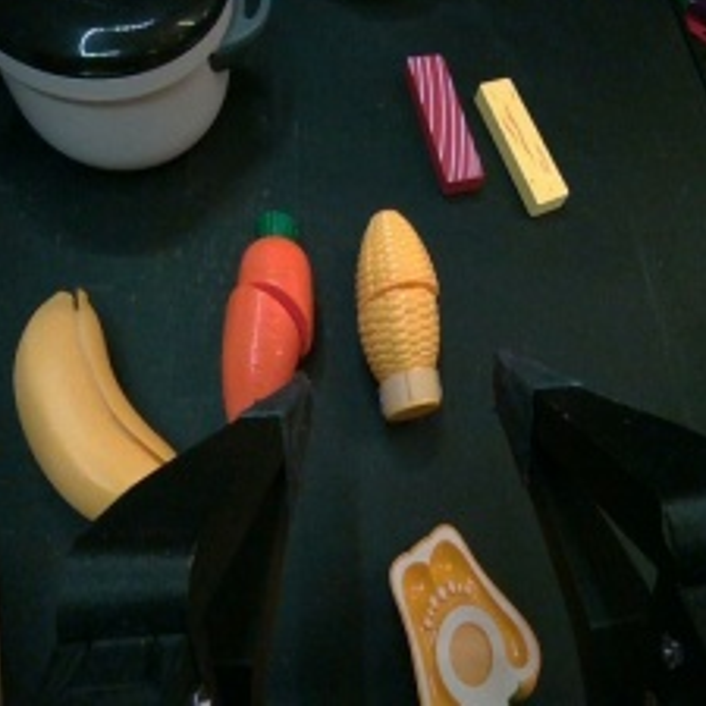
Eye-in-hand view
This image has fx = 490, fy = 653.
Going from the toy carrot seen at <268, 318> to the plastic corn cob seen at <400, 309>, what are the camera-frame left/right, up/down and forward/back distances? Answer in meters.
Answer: right by 0.054; up by 0.003; forward by 0.014
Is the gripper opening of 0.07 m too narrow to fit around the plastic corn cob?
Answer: no
